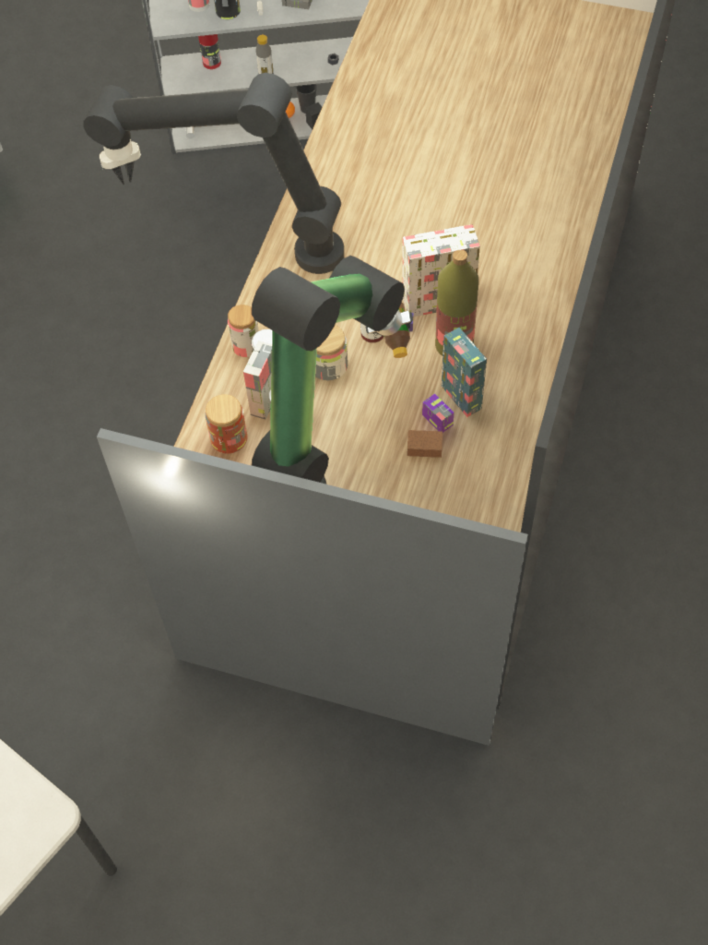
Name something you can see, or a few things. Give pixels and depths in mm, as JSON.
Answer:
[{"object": "jar", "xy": [226, 424], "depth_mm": 2788}, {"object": "bottle", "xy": [456, 299], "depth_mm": 2817}]

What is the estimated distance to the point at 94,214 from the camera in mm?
4157

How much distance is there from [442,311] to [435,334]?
0.420ft

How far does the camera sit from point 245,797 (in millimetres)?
3174

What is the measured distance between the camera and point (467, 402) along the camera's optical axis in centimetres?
287.3

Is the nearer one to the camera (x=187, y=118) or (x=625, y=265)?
(x=187, y=118)

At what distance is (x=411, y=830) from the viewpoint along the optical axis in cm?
312.3

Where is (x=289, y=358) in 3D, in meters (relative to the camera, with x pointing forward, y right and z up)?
(2.407, -0.119, 0.208)

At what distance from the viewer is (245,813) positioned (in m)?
3.15

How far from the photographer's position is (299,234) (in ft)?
10.01

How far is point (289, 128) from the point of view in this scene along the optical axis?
2.84m

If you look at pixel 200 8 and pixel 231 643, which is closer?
pixel 231 643

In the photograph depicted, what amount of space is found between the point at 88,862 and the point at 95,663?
0.51 metres

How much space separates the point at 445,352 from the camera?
284.1 cm

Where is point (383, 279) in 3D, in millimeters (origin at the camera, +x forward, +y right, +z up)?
(2564, 57, 376)

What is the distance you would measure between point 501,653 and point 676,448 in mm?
1162

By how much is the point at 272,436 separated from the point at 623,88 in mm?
1514

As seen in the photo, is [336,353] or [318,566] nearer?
[318,566]
